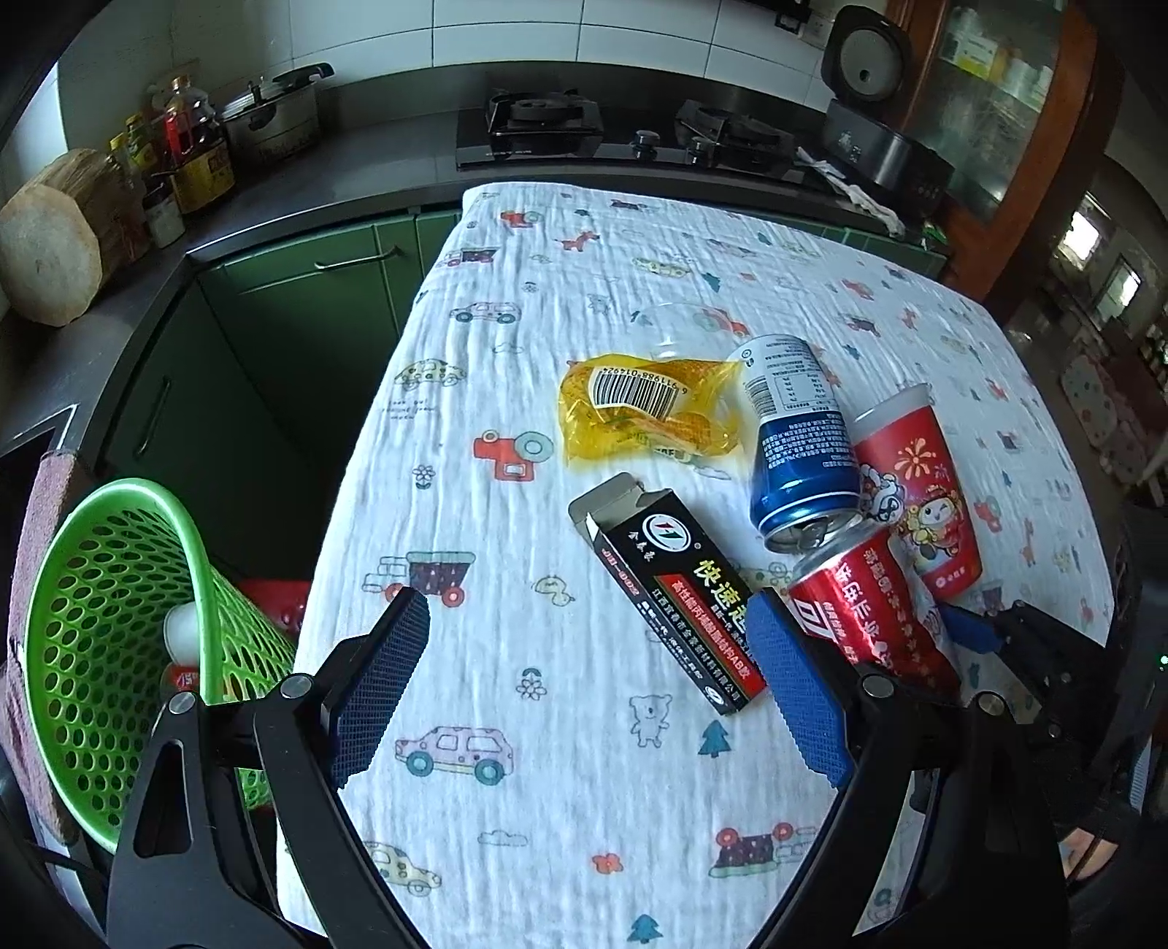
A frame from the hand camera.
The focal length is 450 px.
Say the depth of the black box. Tell me briefly.
7.8 in, roughly.
Quick check: width of the black box? Tell me briefly.
Close to 1.9 in.
Measure the straight-line distance from the black box at 691,598 to the patterned white cloth at 553,789. Tell me briefly.
Somewhere around 4.3 in.
